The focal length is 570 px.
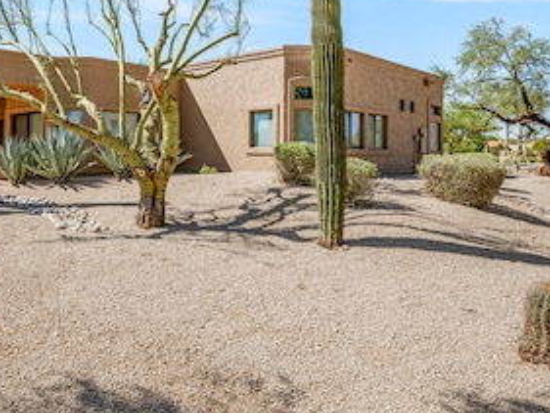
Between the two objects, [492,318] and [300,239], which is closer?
[492,318]

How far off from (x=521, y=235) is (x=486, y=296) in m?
4.42

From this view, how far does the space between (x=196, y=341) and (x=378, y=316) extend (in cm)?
188

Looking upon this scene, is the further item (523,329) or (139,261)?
(139,261)

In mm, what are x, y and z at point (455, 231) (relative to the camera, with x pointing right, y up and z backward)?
(2787, -350, -10029)

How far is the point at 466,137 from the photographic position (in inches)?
1655

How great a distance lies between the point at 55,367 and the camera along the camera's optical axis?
4.15 meters

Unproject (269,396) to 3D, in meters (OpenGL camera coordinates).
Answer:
(-0.08, -1.29, -4.14)

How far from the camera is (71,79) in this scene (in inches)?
627

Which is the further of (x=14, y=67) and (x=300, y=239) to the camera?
(x=14, y=67)

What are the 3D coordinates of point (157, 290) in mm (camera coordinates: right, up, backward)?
(-1261, -878, -5977)

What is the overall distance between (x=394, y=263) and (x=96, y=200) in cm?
655

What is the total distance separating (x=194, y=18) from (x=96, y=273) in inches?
199

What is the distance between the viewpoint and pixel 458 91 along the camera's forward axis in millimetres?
29508

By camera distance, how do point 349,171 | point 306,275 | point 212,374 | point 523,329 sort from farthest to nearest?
1. point 349,171
2. point 306,275
3. point 523,329
4. point 212,374

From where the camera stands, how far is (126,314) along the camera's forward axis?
5290mm

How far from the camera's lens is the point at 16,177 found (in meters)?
12.9

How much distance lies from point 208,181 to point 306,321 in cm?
906

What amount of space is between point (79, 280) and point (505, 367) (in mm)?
4024

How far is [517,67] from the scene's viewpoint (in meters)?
27.7

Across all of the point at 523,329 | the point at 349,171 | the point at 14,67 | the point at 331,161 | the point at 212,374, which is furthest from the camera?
the point at 14,67

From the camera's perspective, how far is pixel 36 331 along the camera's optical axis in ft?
15.4

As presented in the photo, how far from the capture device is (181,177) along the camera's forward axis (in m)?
15.3
